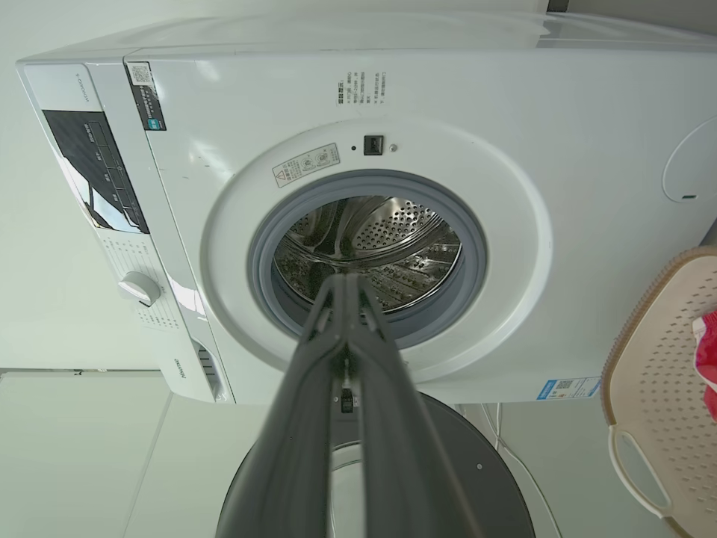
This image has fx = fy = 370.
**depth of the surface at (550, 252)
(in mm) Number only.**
504

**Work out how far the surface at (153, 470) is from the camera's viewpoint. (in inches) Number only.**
48.7

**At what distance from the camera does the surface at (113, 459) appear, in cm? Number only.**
126.6

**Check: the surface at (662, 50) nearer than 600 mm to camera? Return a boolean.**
True

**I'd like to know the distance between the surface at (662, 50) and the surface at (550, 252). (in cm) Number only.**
24.3

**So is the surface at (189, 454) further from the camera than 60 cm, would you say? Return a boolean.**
True

